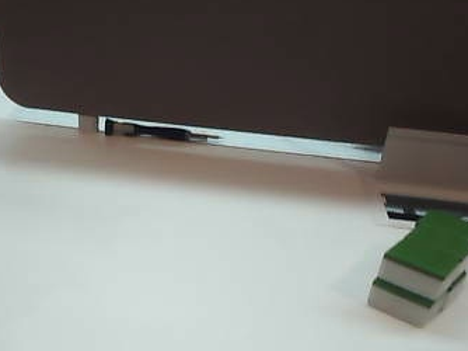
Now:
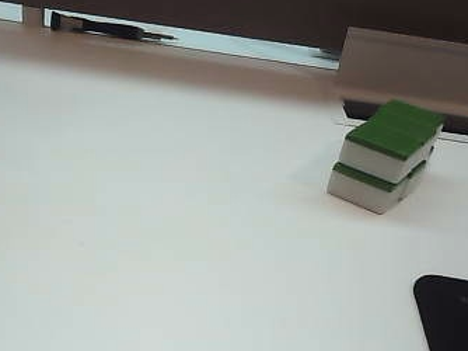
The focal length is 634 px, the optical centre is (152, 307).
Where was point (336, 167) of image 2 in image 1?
[376, 282]
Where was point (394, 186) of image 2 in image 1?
[433, 302]
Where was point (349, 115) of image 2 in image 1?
[391, 215]
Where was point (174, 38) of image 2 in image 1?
[220, 137]
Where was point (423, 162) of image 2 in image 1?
[464, 273]
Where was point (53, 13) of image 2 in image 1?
[107, 120]
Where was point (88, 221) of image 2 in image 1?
[138, 344]
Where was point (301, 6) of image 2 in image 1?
[341, 108]
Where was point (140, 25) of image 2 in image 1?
[187, 128]
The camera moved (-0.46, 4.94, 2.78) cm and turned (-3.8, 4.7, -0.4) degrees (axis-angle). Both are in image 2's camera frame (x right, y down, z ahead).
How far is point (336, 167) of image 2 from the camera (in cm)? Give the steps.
Same point in image 1: (376, 282)
Lens distortion: small
Corrected for the turn = (376, 282) rotated by (3.8, -4.7, 0.4) degrees = (320, 242)
Parallax in y = 242 - 167 = 75 px
Pixels from centre = 242 - 307 = -65 px
Depth = (focal length * move down - pixels from centre * move ahead) / parallax = (634 * 4.94 - (-65) * 2.78) / 75 = (3131.96 - (-180.7)) / 75 = 3312.66 / 75 = 44.2 cm
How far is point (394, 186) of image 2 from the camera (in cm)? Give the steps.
Same point in image 1: (433, 302)
Lens distortion: small
Corrected for the turn = (433, 302) rotated by (3.8, -4.7, 0.4) degrees = (374, 262)
Parallax in y = 262 - 186 = 76 px
Pixels from centre = 262 - 307 = -45 px
Depth = (focal length * move down - pixels from centre * move ahead) / parallax = (634 * 4.94 - (-45) * 2.78) / 76 = (3131.96 - (-125.1)) / 76 = 3257.06 / 76 = 42.9 cm
